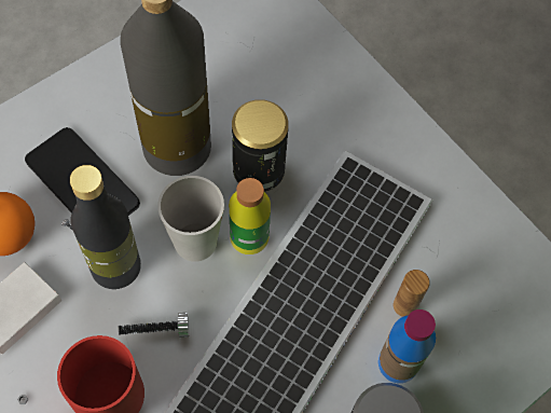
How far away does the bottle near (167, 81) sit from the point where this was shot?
approx. 95.7cm
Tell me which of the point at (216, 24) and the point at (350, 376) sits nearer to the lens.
the point at (350, 376)
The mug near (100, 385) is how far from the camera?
approx. 103.4cm
